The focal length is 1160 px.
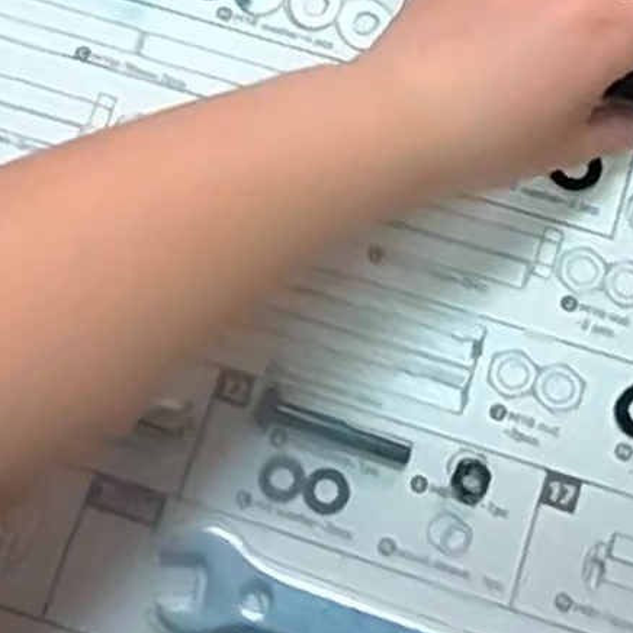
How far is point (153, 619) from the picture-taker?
1.296 feet

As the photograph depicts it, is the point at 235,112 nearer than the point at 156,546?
Yes

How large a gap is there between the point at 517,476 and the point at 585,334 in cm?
5.6

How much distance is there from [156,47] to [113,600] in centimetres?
20.6

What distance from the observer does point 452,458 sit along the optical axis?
407mm

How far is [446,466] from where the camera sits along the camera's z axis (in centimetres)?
40.7

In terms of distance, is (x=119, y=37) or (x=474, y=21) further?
(x=119, y=37)

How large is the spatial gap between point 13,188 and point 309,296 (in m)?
0.144

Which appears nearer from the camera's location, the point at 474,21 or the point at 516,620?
the point at 474,21

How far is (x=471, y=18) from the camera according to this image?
13.99 inches

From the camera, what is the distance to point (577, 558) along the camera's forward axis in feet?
1.311

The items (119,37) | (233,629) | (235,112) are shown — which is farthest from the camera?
(119,37)

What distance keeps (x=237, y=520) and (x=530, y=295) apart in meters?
0.131

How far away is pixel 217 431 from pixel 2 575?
8.9 centimetres

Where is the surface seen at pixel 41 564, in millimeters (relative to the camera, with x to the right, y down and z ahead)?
(-96, 86, 401)

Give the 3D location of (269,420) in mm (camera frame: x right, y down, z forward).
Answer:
(-17, 37, 409)

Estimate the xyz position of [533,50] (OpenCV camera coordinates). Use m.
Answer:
(0.065, -0.080, 0.349)

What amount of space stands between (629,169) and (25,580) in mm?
262

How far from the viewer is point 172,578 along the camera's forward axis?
1.306 feet

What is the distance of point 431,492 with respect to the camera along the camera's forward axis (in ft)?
1.330

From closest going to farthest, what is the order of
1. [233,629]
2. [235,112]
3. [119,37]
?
[235,112] → [233,629] → [119,37]

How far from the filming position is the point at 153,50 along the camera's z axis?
0.440 m

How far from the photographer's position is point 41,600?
399 mm
